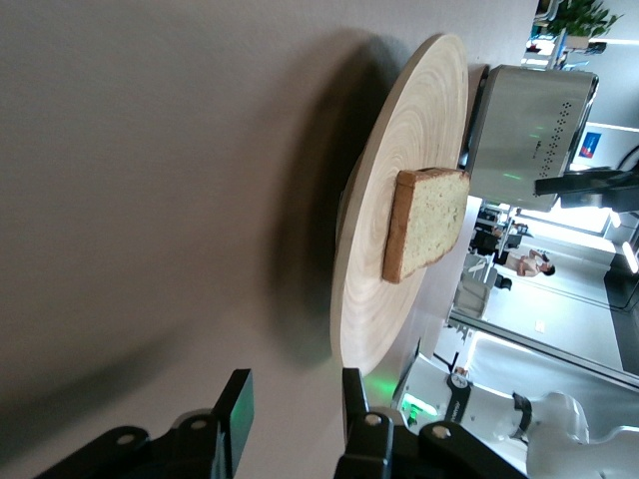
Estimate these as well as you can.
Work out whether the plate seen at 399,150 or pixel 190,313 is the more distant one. The plate seen at 399,150 is more distant.
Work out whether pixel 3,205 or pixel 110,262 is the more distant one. Pixel 110,262 is more distant.
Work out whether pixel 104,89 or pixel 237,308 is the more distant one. Pixel 237,308 is more distant.
